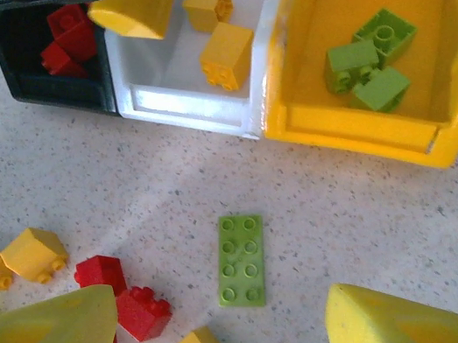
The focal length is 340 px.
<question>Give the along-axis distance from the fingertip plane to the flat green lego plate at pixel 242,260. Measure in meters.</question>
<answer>Still 0.122 m.</answer>
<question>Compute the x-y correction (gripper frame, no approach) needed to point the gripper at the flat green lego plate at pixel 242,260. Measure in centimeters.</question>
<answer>The gripper should go 1.7 cm to the right and 8.7 cm down.</answer>
